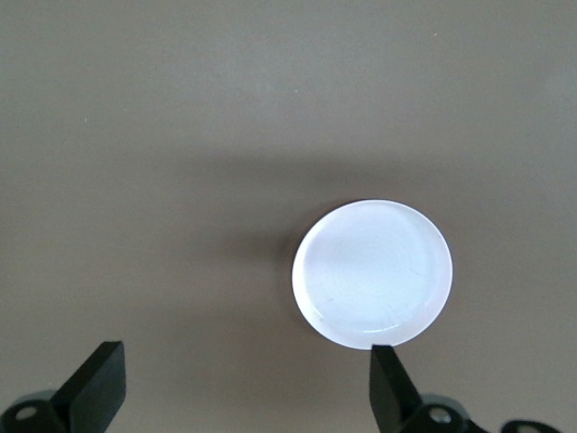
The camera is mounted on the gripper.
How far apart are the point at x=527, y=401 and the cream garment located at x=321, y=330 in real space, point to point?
not in view
Between the point at x=90, y=310 and the point at x=58, y=402, which is at greater depth?
the point at x=90, y=310
Depth estimate for the point at x=513, y=313, please.
52.4 centimetres
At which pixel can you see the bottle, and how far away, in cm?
not in the image
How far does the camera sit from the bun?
no bun in view
how far the point at x=175, y=212 from the white plate located at x=372, y=273
24.6 centimetres
